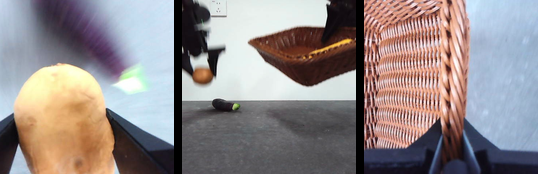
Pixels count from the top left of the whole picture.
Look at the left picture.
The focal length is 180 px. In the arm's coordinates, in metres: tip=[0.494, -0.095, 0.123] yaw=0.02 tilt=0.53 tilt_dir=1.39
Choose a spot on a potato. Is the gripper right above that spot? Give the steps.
Potato: at (63, 118)
Going straight down, the gripper lands at: (63, 115)
Gap right in the image ≈ -0.005 m
Gap up in the image ≈ 0.000 m
Image right, in the arm's axes = (cos(yaw), sin(yaw)) = (cos(0.02), sin(0.02)) = (1.000, 0.020)
Image up, in the arm's axes = (-sin(yaw), cos(yaw)) = (-0.020, 1.000)
Move = gap right × image right + gap up × image up = -0.005 × (1.000, 0.020) + 0.000 × (-0.020, 1.000) = (-0.005, 0.000) m
New position = tip + move = (0.494, -0.095) + (-0.005, 0.000) = (0.489, -0.095) m
Distance to move = √((-0.005)² + 0.000²) = 0.005 m
Lined up (within 0.02 m)? 0.005 < 0.02, so yes
